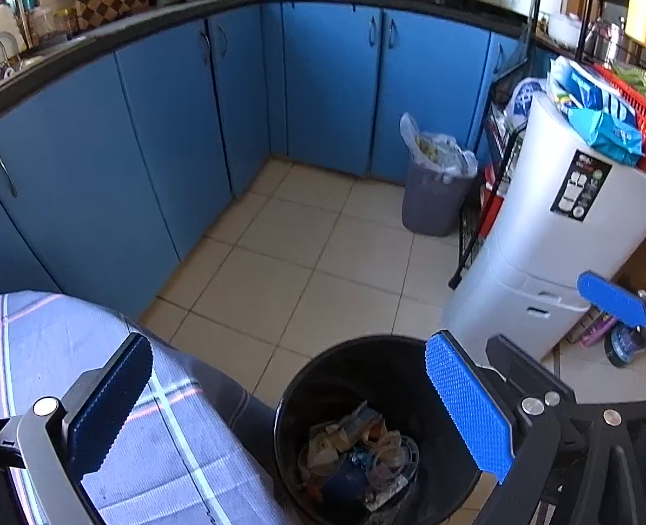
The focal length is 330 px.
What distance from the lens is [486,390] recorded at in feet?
0.257

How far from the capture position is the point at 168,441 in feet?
0.671

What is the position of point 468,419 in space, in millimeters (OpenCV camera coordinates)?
(42, 45, 82)

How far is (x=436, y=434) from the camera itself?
408 millimetres

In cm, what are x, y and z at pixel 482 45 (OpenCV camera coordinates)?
(55.8, -70.6, 84.8)

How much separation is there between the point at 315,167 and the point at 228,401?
1293mm

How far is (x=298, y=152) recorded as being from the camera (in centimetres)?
142.8

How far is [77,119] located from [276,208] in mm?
857

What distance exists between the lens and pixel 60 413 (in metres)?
0.058

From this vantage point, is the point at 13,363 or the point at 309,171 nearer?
the point at 13,363

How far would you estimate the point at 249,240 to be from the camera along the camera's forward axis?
1.169m

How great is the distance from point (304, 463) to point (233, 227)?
92.7 cm

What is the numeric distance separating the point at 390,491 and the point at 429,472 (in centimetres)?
6.8

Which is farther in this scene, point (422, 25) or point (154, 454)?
point (422, 25)

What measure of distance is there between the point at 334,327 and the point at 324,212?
50.4 centimetres

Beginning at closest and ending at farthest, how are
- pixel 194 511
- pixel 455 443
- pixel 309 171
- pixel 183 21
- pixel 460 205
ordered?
pixel 194 511 < pixel 455 443 < pixel 183 21 < pixel 460 205 < pixel 309 171

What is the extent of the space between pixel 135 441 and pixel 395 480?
386 mm

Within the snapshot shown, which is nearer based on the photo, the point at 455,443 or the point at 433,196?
the point at 455,443

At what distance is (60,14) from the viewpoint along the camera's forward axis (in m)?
0.582

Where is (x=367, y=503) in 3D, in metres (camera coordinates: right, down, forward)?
(0.075, 0.356, 0.399)

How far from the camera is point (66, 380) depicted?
21.9 cm

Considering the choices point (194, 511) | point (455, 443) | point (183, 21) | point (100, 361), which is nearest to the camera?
point (194, 511)

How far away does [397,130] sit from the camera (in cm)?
119.9
